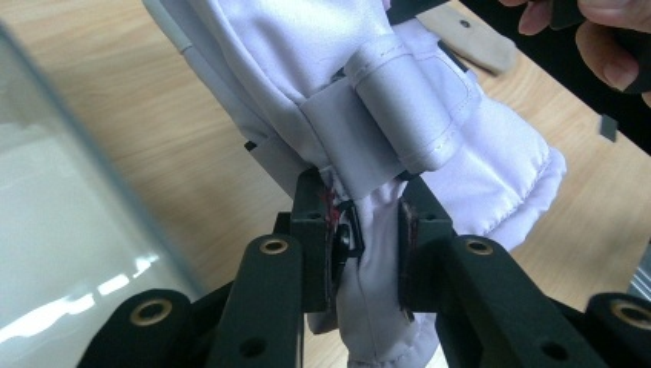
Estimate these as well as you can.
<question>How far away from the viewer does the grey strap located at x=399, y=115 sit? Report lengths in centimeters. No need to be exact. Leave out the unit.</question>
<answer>8</answer>
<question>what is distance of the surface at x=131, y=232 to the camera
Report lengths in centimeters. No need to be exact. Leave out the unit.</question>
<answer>22</answer>
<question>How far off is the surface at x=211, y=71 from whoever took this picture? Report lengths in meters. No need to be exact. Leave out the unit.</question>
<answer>0.10</answer>
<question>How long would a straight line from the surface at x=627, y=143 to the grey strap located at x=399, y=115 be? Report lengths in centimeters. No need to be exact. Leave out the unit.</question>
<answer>50</answer>
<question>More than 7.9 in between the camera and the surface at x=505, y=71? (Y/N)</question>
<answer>Y</answer>
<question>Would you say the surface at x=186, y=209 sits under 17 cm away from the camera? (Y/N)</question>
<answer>N</answer>
